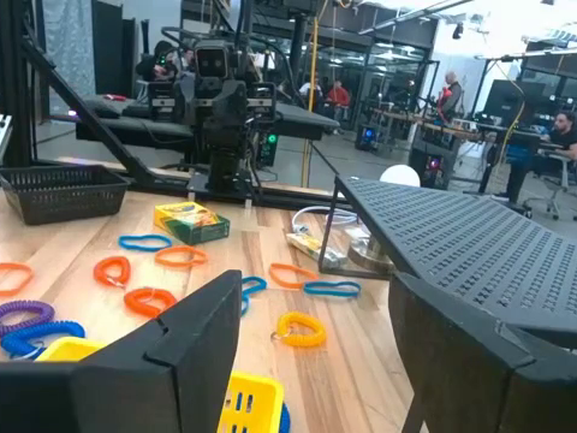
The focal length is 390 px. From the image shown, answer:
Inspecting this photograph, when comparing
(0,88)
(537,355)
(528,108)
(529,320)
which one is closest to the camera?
(537,355)

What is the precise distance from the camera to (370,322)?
0.43 meters

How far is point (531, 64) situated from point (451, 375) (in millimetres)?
5052

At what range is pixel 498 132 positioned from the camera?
3.72m

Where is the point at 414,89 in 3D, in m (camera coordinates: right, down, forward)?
(1.345, -1.358, 4.160)

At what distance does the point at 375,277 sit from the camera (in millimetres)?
535

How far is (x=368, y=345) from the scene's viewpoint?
0.39 m

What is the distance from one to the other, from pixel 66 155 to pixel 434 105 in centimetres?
386.6

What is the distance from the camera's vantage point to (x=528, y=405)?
0.178ft

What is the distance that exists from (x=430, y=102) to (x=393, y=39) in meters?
0.83

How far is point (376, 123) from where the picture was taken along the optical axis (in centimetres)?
412.6

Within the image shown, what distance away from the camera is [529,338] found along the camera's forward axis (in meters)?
0.07

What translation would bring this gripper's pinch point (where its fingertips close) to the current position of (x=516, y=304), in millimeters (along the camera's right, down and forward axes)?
(122, 32, 115)

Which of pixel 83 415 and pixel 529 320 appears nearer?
pixel 83 415

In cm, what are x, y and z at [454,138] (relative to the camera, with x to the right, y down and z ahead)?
(157.6, -73.4, 367.5)

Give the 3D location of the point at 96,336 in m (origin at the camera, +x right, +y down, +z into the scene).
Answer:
(-0.168, 0.105, 0.338)

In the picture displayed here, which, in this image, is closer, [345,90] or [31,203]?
[31,203]

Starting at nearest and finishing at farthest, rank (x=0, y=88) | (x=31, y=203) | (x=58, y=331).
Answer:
(x=58, y=331), (x=31, y=203), (x=0, y=88)

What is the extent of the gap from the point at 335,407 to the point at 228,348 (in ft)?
0.84

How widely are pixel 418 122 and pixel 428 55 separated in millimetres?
792

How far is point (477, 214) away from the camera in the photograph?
0.41m

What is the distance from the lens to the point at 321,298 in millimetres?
458

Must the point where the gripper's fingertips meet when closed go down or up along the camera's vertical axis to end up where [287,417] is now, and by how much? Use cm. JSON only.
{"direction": "down", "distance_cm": 13.3}

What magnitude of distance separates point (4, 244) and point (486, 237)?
51.7 cm

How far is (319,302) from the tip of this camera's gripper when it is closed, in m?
0.35

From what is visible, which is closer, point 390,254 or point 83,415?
point 83,415

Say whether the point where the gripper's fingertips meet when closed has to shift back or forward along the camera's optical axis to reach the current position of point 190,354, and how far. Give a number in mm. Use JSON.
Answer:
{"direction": "back", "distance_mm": 46}
